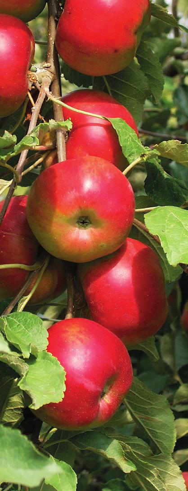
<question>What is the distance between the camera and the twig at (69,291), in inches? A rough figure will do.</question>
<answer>26 inches.</answer>
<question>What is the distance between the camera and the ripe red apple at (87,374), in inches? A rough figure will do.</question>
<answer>23 inches.</answer>
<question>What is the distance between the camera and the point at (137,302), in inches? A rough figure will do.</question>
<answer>25 inches.</answer>
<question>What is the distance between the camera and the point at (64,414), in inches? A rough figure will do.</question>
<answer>23 inches.</answer>
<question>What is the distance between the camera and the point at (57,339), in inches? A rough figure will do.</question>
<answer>23 inches.</answer>
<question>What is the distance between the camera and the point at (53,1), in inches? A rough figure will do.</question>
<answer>28 inches.</answer>
